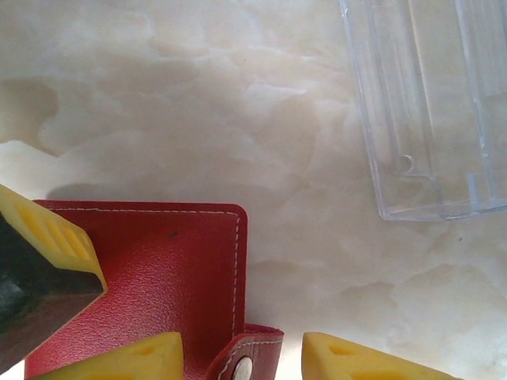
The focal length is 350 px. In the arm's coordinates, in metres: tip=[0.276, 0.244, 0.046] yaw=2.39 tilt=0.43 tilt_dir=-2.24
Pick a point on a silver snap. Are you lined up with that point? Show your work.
Silver snap: pixel (243, 369)
Spot straight below the gripper: (244, 335)
Gap right in the picture ≈ -0.001 m
Gap up in the picture ≈ -0.011 m
Picture right, in the arm's axes = (cos(yaw), sin(yaw)) = (cos(2.39), sin(2.39)) = (-0.731, 0.683)
Picture up, in the arm's axes = (-sin(yaw), cos(yaw)) = (-0.683, -0.731)
Move = gap right · picture right + gap up · picture up = -0.001 · (-0.731, 0.683) + (-0.011) · (-0.683, -0.731) = (0.008, 0.007) m
Target = tip + move = (0.276, 0.244) + (0.008, 0.007) = (0.284, 0.251) m
Distance to move = √(0.008² + 0.007²) = 0.011 m
Lined up (within 0.02 m)? 0.011 < 0.02, so yes
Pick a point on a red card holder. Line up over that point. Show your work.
Red card holder: pixel (172, 258)
Spot straight below the gripper: (244, 335)
Gap right in the picture ≈ -0.024 m
Gap up in the picture ≈ 0.021 m
Picture right, in the arm's axes = (cos(yaw), sin(yaw)) = (cos(2.39), sin(2.39)) = (-0.731, 0.683)
Picture up, in the arm's axes = (-sin(yaw), cos(yaw)) = (-0.683, -0.731)
Move = gap right · picture right + gap up · picture up = -0.024 · (-0.731, 0.683) + 0.021 · (-0.683, -0.731) = (0.003, -0.032) m
Target = tip + move = (0.276, 0.244) + (0.003, -0.032) = (0.279, 0.212) m
Distance to move = √(0.003² + (-0.032)²) = 0.032 m
Lined up before moving (within 0.02 m)? 0.032 ≥ 0.02, so no
